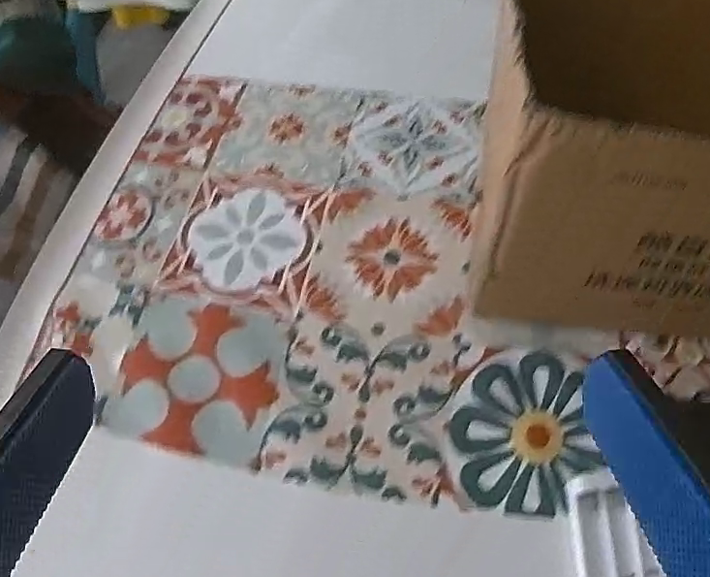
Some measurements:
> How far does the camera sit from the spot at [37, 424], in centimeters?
around 8.6 cm
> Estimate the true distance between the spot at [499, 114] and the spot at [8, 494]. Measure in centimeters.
around 25.7 cm
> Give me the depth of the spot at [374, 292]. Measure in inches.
around 13.6 in
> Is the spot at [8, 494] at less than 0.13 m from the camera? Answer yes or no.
yes
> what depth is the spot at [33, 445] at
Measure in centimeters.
around 8.4 cm
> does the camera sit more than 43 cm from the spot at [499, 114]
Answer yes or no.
no
